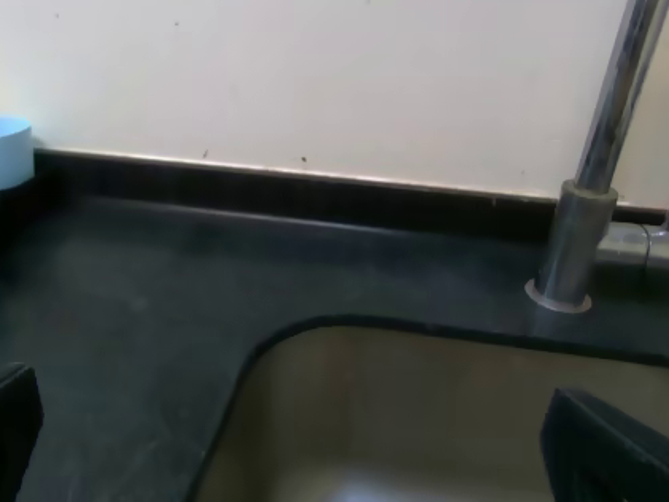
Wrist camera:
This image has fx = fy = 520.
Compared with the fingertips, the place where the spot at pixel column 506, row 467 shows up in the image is lower.
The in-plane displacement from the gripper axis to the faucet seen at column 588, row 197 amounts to 20.1 cm right and 8.2 cm down.
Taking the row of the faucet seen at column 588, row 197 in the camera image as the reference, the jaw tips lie below it.
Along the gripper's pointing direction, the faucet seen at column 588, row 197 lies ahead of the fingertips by 25.4 cm.
